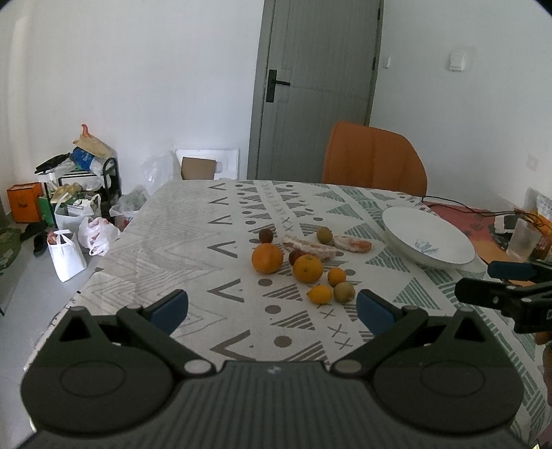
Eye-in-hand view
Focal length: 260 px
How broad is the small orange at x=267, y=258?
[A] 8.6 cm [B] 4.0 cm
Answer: [B] 4.0 cm
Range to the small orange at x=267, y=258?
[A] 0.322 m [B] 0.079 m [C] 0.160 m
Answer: [A] 0.322 m
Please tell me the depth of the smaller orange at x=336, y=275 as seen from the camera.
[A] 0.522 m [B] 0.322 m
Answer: [B] 0.322 m
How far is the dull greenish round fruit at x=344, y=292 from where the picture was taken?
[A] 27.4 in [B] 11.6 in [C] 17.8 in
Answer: [B] 11.6 in
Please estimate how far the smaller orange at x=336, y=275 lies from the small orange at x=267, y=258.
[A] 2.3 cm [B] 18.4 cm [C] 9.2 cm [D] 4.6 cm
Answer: [C] 9.2 cm
